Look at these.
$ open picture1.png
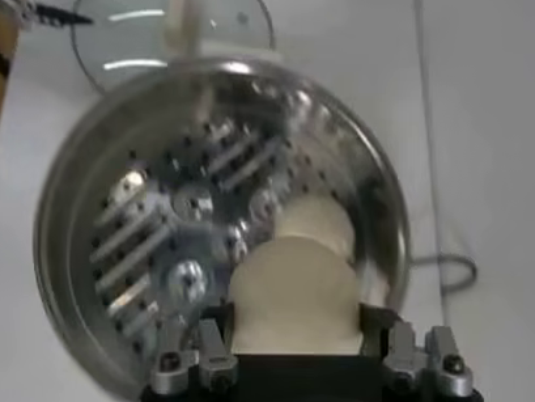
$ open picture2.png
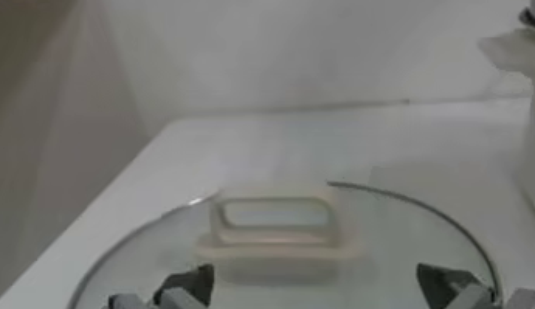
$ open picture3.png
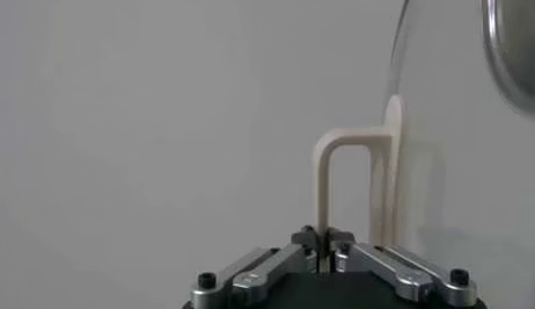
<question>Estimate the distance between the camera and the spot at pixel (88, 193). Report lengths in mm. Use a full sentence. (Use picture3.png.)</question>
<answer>The estimated depth of the spot at pixel (88, 193) from the camera is 634 mm.</answer>
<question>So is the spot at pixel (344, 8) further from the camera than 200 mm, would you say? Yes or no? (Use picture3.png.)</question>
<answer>yes</answer>
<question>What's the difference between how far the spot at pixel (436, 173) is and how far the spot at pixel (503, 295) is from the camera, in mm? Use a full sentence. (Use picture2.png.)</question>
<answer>The additional distance from the camera to the spot at pixel (436, 173), beyond the spot at pixel (503, 295), is 174 mm.</answer>
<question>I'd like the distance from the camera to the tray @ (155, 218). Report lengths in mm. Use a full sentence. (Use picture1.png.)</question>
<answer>The tray @ (155, 218) is at a depth of 390 mm.</answer>
